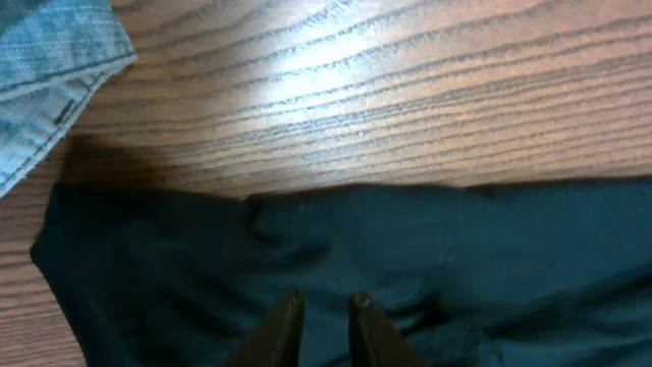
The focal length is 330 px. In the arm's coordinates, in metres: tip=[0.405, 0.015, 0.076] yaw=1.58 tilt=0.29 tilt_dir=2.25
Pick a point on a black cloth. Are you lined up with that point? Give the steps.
Black cloth: at (428, 245)
Where the gripper would land: (289, 205)
Error right in the picture ≈ 0.084 m
Error up in the picture ≈ -0.032 m
Picture right, in the arm's axes = (cos(yaw), sin(yaw)) = (cos(1.58), sin(1.58)) = (-0.009, 1.000)
Picture up, in the arm's axes = (-sin(yaw), cos(yaw)) = (-1.000, -0.009)
Move = error right × picture right + error up × picture up = 0.084 × (-0.009, 1.000) + (-0.032) × (-1.000, -0.009) = (0.031, 0.084) m
Goal = tip + move = (0.405, 0.015) + (0.031, 0.084) = (0.436, 0.099) m
Length of the move = √(0.031² + 0.084²) = 0.090 m
Lined up (within 0.02 m)? 0.090 ≥ 0.02, so no
